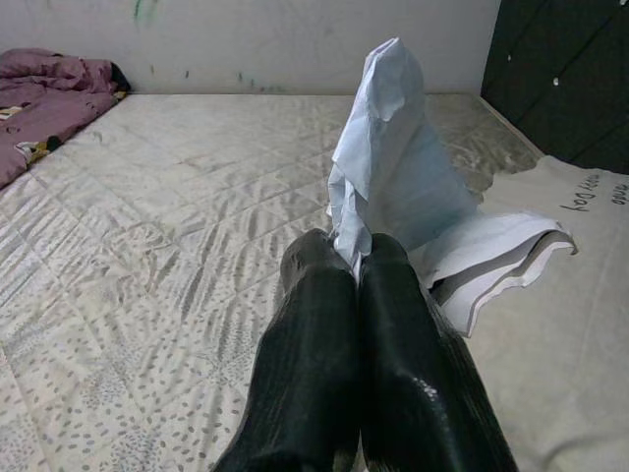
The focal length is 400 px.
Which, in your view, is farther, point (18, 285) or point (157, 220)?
point (157, 220)

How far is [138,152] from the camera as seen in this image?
40.09 inches

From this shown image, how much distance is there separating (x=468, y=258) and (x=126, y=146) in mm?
1110

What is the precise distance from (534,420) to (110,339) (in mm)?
512

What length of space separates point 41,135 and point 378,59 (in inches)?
47.90

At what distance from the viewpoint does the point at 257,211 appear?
2.626ft

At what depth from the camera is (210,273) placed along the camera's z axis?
0.654 meters

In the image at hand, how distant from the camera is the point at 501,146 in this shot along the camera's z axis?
1039 millimetres

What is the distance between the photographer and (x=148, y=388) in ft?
1.602

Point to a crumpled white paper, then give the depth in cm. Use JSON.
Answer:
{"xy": [398, 187], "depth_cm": 12.1}

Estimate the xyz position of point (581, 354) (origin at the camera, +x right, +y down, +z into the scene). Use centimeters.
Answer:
(24.4, 10.8, 36.1)

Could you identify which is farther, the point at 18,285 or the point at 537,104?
the point at 537,104

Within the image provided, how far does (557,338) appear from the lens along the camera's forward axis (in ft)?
1.235

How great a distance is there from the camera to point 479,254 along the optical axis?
103mm

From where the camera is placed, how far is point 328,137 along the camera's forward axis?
1089 mm

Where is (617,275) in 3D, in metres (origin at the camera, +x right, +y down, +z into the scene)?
(0.322, 0.043, 0.418)

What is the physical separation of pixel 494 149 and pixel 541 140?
0.384 ft

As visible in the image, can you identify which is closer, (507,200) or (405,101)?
(405,101)
